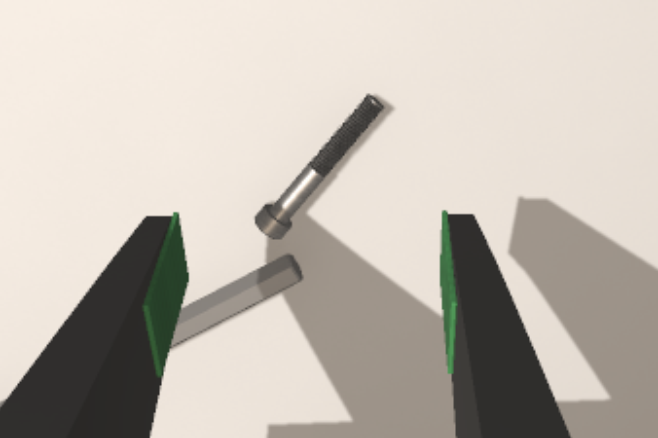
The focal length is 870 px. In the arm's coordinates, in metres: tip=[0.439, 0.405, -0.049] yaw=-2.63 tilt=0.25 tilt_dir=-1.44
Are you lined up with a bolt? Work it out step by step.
Bolt: pixel (316, 170)
Where the gripper would land: (310, 185)
Error right in the image ≈ 0.001 m
Error up in the image ≈ 0.003 m
Image right, in the arm's axes = (cos(yaw), sin(yaw)) = (cos(-2.63), sin(-2.63)) = (-0.872, -0.490)
Image up, in the arm's axes = (-sin(yaw), cos(yaw)) = (0.490, -0.872)
Move = error right · image right + error up · image up = 0.001 · (-0.872, -0.490) + 0.003 · (0.490, -0.872) = (0.001, -0.003) m
New position = tip + move = (0.439, 0.405) + (0.001, -0.003) = (0.440, 0.402) m
Distance to move = √(0.001² + (-0.003)²) = 0.003 m
Lined up (within 0.02 m)? 0.003 < 0.02, so yes
